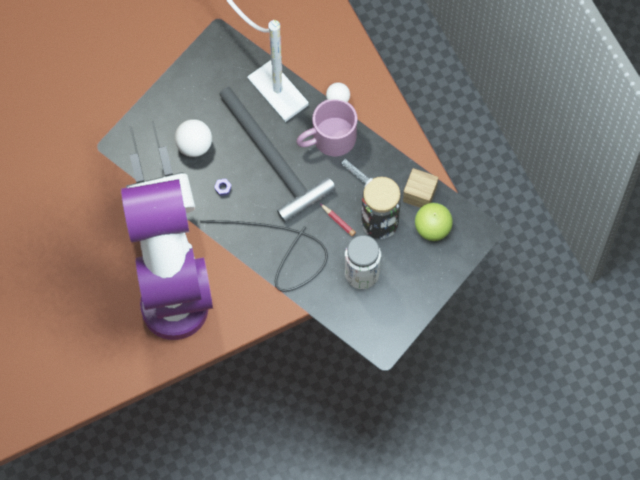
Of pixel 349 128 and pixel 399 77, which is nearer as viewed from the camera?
pixel 349 128

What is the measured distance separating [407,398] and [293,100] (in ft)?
2.568

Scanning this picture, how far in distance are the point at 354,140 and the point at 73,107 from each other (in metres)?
0.522

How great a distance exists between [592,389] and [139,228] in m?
1.266

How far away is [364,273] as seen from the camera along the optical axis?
133.93 inches

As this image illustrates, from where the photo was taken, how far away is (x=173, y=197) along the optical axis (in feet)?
10.510

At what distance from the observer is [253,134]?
3567 millimetres

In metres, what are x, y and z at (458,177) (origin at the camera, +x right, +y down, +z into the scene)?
(0.299, -0.135, 4.248)

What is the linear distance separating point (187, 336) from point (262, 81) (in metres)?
0.507

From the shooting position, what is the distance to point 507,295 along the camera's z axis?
4149mm

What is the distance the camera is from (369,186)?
3405 millimetres

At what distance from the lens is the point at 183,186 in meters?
3.425

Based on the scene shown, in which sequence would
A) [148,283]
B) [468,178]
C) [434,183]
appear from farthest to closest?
[468,178]
[434,183]
[148,283]

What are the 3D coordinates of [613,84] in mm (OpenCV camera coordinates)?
(520, -276, 3483)

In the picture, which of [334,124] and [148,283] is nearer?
[148,283]

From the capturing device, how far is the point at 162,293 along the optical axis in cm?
328.8

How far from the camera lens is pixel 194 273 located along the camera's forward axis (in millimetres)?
3286

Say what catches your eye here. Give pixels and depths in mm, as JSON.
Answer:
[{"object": "jar", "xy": [362, 262], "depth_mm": 3372}]
